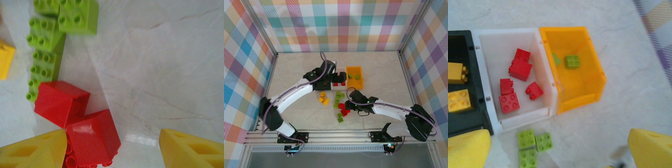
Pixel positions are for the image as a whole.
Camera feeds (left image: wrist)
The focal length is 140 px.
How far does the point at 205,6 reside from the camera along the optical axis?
0.348 feet

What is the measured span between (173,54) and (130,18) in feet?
0.17

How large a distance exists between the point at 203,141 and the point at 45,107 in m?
0.12

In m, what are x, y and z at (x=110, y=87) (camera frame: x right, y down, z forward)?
(0.000, 0.003, 0.137)

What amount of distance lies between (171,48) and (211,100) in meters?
0.05

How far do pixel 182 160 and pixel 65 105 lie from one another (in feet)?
0.31

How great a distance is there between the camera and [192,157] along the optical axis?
5.8 cm

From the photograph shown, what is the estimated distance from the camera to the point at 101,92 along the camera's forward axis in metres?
0.14

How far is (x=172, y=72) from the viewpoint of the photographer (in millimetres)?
117

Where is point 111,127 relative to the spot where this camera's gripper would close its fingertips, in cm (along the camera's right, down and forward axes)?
(-0.1, 0.6, 3.7)

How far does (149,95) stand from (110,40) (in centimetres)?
6.4

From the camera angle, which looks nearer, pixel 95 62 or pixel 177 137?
pixel 177 137

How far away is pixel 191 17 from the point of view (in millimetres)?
110

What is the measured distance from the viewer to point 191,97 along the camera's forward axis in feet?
0.37

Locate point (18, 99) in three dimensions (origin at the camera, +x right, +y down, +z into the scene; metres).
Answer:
(-0.124, 0.020, 0.184)

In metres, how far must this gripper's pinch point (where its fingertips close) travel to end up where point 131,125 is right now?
0.04

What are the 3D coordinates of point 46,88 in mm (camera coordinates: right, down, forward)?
(-58, 4, 125)

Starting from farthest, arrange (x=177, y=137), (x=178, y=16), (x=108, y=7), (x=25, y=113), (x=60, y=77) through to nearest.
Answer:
(x=25, y=113) > (x=60, y=77) > (x=108, y=7) > (x=178, y=16) > (x=177, y=137)

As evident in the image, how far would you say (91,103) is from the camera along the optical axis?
0.15 meters

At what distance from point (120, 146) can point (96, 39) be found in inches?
4.33

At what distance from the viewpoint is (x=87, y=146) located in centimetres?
11.5

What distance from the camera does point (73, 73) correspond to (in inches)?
5.97

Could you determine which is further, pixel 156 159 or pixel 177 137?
pixel 156 159

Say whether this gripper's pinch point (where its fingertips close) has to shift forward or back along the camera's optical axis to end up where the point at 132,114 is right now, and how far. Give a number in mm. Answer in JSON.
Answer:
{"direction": "forward", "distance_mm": 39}

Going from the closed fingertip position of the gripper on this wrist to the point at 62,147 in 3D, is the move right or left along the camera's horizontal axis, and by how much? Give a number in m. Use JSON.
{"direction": "left", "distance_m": 0.032}

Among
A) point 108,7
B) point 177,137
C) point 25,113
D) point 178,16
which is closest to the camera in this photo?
point 177,137
